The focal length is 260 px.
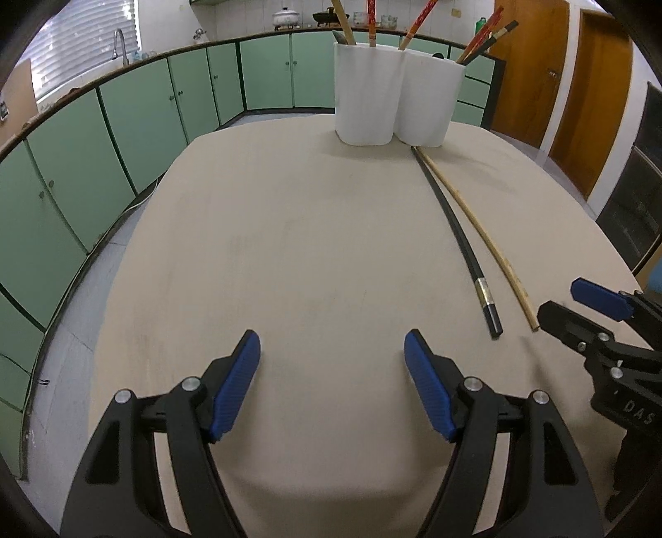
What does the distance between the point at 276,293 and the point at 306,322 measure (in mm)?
26

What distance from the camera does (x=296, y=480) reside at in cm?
8.4

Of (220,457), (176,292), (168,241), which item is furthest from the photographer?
(168,241)

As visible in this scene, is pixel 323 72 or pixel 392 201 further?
pixel 323 72

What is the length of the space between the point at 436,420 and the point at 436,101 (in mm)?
304

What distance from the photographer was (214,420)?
0.061 meters

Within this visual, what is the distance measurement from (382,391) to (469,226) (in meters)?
0.149

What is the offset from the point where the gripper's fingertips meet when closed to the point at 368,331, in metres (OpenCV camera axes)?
(0.019, -0.003, 0.001)

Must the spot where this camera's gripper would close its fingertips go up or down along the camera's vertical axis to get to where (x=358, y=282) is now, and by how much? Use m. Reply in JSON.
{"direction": "up", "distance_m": 0.028}

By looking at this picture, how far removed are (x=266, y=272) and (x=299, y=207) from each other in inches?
2.63

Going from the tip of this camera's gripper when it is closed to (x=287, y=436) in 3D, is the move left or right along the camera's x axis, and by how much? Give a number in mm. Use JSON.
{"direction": "left", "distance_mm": 21}

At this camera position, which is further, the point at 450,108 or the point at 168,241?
the point at 450,108

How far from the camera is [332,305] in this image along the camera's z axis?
0.141 metres

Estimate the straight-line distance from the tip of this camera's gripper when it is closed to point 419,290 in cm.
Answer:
6.0

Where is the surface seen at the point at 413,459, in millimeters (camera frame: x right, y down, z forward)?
(37, 86, 89)

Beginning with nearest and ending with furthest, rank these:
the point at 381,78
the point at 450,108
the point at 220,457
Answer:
the point at 220,457
the point at 381,78
the point at 450,108

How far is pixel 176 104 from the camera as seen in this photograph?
1.054 meters

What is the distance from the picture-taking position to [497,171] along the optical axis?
0.843 feet

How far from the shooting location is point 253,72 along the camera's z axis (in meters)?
1.591

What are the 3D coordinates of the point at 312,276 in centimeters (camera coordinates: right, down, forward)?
(-1.3, 0.3, 15.4)

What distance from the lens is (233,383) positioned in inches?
3.22

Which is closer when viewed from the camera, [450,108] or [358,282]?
[358,282]

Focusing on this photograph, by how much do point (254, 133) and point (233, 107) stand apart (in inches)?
78.15

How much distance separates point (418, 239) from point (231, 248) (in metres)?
0.133

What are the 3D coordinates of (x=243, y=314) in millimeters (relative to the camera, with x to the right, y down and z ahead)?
(-51, 25, 137)

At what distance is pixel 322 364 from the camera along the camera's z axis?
0.394ft

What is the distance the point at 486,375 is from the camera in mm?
112
